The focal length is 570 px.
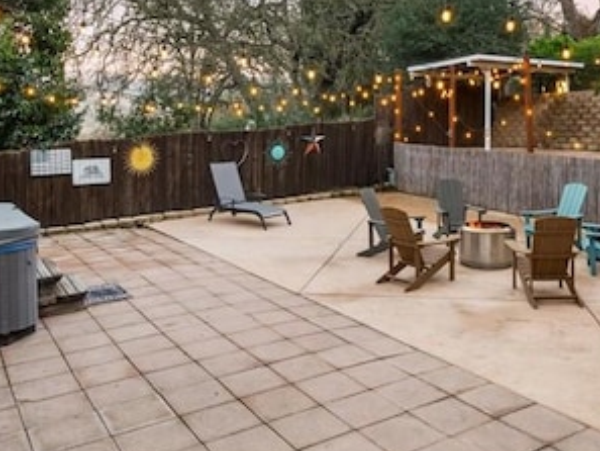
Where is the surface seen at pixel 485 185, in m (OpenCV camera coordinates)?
(3.32, -0.72, 9.79)

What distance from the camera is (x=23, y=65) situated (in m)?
11.3

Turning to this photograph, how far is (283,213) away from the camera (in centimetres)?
914

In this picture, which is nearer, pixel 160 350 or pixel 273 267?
pixel 160 350

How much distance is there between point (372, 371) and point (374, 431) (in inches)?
29.3

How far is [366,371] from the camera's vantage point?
12.2 ft

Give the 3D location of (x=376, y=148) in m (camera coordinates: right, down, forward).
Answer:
(1.79, -1.76, 12.75)

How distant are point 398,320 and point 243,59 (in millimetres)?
10706

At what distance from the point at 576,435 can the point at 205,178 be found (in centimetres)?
876

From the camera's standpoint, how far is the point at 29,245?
4.67 metres

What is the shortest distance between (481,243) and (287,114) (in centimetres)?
913

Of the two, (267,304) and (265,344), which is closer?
(265,344)

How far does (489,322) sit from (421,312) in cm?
59

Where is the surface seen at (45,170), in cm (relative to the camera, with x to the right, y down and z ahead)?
(-389, -92, 960)

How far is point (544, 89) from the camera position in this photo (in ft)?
45.7

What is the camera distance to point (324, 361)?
12.9ft

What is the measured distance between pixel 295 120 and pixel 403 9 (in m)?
3.84

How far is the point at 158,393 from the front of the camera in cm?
363

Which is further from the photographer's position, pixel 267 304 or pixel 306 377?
pixel 267 304

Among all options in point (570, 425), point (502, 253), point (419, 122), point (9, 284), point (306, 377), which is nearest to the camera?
point (570, 425)

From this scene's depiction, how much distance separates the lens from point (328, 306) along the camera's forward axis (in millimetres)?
5125

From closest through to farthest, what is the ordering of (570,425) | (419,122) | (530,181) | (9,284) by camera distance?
(570,425), (9,284), (530,181), (419,122)

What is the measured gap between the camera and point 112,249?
26.3 ft
